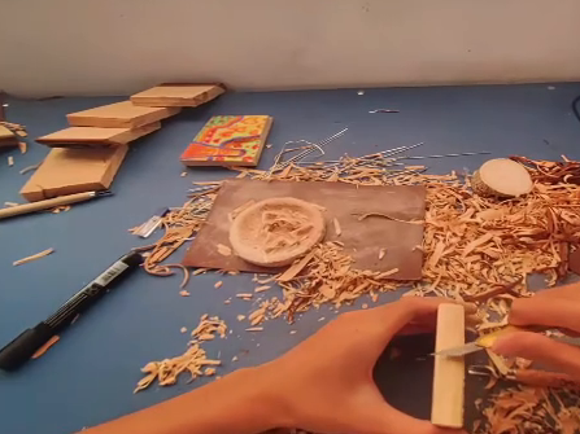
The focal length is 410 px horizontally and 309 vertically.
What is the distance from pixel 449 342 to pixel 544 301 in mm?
66

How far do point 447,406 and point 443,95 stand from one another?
50.3 cm

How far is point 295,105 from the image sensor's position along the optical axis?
22.88 inches

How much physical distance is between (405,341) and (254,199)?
236 millimetres

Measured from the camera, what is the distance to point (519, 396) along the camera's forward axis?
28.3 centimetres

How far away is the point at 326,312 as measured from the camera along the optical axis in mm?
360

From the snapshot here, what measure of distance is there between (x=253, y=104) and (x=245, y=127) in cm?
10.3

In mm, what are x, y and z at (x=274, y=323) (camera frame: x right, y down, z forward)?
(-9, 116, 366)

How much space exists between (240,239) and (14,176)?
351 mm

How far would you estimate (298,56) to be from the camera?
1.943 ft

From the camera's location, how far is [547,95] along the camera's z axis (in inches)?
19.14

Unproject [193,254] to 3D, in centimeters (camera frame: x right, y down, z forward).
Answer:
(-8.8, 4.5, 42.9)

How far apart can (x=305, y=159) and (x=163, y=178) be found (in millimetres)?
175

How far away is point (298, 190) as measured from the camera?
0.451m

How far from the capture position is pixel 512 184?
38.0 centimetres

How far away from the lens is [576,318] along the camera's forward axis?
207mm

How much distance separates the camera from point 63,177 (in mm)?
525

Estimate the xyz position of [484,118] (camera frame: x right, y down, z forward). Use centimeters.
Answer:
(25.0, -17.0, 48.0)
